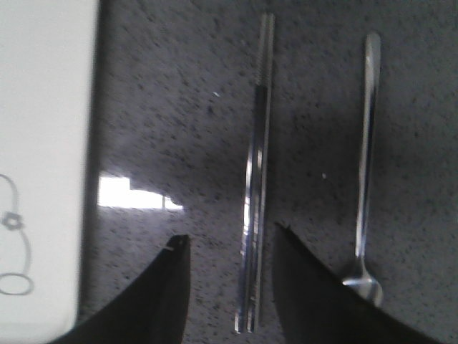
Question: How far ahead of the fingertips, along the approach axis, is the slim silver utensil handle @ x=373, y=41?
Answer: Approximately 4.6 inches.

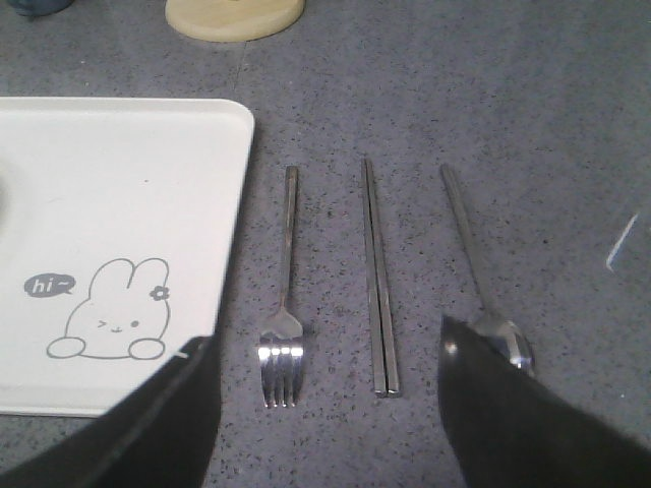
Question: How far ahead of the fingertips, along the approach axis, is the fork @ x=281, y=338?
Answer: Approximately 5.9 inches.

